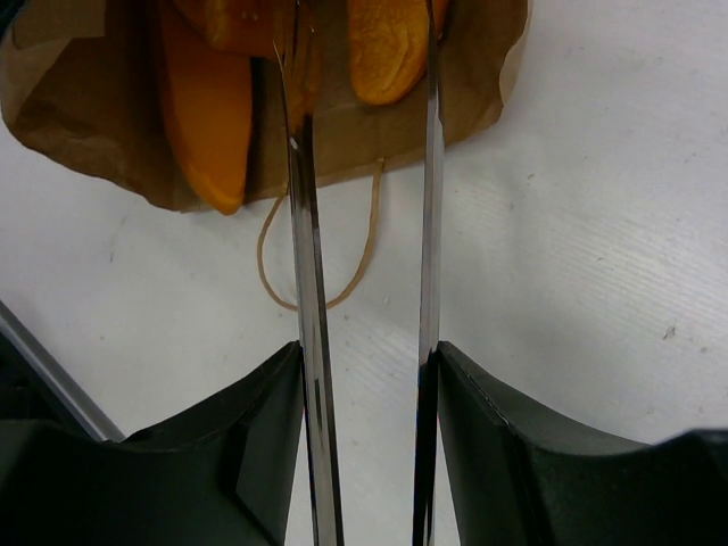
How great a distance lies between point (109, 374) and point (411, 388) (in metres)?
0.27

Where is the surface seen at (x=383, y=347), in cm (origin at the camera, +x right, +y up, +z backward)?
(0.6, -4.0, -26.9)

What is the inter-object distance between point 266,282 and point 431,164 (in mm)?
137

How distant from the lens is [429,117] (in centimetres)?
25.2

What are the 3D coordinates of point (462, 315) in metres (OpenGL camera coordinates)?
(0.050, -0.020, -0.250)

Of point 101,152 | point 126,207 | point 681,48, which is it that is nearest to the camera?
point 681,48

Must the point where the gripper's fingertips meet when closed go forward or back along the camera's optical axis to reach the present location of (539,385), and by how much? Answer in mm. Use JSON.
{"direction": "forward", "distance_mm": 81}

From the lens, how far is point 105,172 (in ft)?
0.81

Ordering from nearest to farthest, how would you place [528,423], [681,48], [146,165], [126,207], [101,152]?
[528,423] < [681,48] < [101,152] < [146,165] < [126,207]

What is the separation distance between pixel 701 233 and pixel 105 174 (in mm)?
307

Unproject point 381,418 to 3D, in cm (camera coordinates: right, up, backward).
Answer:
(0.5, -8.2, -26.7)

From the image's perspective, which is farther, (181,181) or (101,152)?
(181,181)

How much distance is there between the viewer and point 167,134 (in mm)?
274

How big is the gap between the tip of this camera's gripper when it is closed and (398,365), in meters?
0.12

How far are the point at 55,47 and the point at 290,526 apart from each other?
29.2 centimetres

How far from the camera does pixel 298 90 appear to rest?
288 millimetres

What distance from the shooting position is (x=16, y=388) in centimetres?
39.8

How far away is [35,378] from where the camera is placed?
16.03 inches

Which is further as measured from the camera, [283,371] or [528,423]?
[283,371]

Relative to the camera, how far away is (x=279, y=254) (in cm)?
30.6

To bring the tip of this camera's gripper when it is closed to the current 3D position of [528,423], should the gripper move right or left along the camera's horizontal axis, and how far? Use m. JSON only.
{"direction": "right", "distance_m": 0.030}

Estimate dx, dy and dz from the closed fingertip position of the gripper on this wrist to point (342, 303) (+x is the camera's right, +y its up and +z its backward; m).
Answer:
(-0.018, 0.003, -0.133)

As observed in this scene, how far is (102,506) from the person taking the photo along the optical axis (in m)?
0.04

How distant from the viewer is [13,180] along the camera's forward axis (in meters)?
0.46

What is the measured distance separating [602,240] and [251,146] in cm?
22.8

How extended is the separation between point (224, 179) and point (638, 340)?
0.804 feet

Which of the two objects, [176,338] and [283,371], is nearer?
[283,371]
